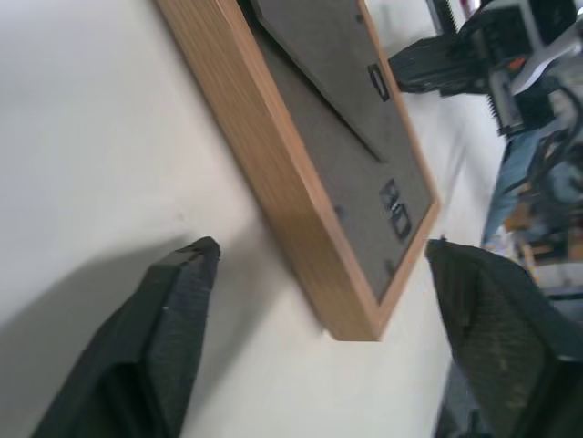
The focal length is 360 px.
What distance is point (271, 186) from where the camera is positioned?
0.117 m

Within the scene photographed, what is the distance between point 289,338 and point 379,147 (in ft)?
0.326

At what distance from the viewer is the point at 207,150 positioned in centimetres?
11.6

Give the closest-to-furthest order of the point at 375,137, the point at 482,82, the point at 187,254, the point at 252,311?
the point at 187,254, the point at 252,311, the point at 375,137, the point at 482,82

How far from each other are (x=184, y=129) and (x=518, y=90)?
229mm

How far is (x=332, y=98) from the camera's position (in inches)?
5.54

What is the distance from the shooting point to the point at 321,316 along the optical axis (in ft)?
0.453

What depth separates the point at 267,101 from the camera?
0.346 ft

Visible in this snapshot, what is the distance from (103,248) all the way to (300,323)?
7.5cm

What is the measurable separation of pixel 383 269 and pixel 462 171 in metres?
0.255

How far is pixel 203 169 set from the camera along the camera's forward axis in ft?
0.372

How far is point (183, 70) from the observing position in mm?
114

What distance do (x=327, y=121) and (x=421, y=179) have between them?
0.335 feet

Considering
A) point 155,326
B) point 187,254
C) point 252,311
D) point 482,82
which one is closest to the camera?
point 155,326

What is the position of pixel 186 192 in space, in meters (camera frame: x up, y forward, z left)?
(0.009, 0.107, 0.031)

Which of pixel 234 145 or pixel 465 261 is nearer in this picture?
pixel 465 261

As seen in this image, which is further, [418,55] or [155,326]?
[418,55]

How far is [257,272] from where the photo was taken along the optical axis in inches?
4.80

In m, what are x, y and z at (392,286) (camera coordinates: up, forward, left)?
(-0.027, 0.147, -0.042)

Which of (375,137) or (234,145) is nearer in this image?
(234,145)

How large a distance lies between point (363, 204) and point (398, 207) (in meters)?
0.042

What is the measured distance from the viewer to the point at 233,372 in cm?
10.6

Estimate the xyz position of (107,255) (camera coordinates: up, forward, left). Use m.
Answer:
(-0.009, 0.088, 0.045)
